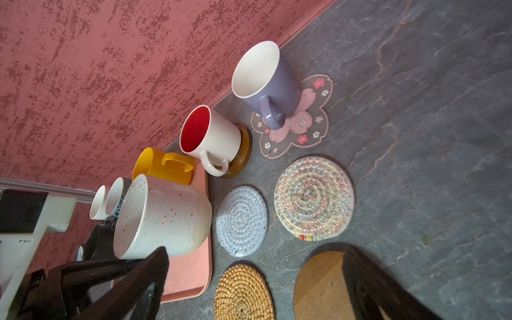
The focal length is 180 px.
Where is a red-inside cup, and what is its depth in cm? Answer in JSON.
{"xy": [196, 124], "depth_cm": 34.0}
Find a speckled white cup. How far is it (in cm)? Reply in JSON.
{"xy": [164, 217], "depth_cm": 19.7}
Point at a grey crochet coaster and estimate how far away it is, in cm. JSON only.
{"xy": [242, 218], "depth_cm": 29.7}
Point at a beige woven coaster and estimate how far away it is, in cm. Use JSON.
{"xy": [242, 301], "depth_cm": 25.4}
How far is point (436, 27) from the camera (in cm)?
21.7
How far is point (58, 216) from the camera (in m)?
0.161
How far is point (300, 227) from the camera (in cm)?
23.6
